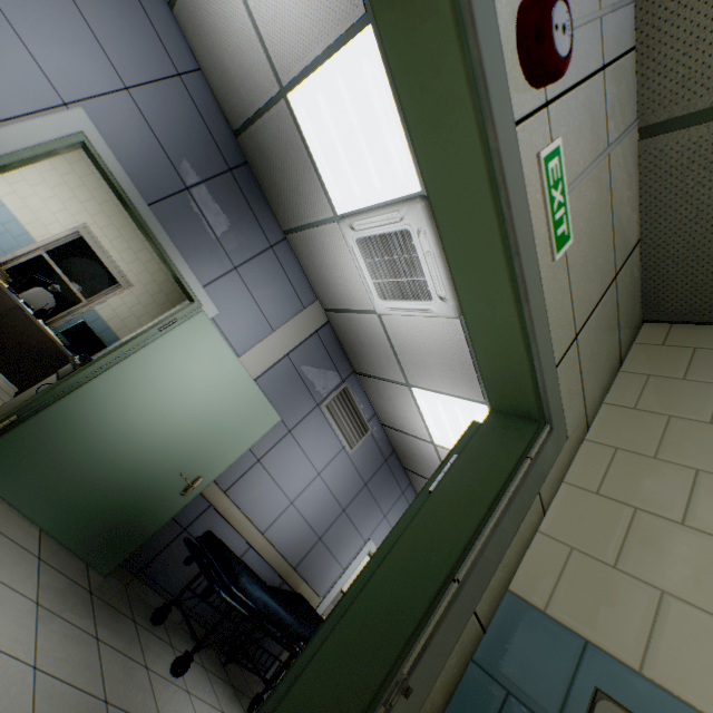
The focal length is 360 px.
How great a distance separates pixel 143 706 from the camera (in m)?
2.26

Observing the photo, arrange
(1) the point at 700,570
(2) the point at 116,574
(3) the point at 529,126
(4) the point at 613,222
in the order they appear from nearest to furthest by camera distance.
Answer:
1. (3) the point at 529,126
2. (1) the point at 700,570
3. (4) the point at 613,222
4. (2) the point at 116,574

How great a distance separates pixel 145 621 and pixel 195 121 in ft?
14.9

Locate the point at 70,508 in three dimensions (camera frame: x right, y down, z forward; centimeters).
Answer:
(-232, 124, 290)

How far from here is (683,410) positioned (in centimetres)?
153

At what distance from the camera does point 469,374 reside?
332cm

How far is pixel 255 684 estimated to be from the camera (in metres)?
4.32

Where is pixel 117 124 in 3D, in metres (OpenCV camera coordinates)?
(-1.96, -1.91, 2.93)

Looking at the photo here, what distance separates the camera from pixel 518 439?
1.29 meters

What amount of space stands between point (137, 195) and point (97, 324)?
5.22 meters

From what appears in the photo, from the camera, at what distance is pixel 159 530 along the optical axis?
11.6 feet

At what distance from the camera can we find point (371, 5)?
84 cm

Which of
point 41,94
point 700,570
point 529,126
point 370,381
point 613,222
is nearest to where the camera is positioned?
point 529,126

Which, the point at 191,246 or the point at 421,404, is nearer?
the point at 191,246

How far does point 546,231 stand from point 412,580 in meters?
1.14

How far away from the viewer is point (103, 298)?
277 inches

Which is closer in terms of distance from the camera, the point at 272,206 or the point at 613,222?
the point at 613,222

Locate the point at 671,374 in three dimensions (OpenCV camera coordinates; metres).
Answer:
(1.50, 0.09, 1.70)

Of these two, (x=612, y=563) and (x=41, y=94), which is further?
(x=41, y=94)

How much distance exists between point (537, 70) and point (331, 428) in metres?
4.31

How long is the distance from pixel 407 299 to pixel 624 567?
2.38 m

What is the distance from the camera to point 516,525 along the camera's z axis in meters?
1.22

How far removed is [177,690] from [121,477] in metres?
1.70
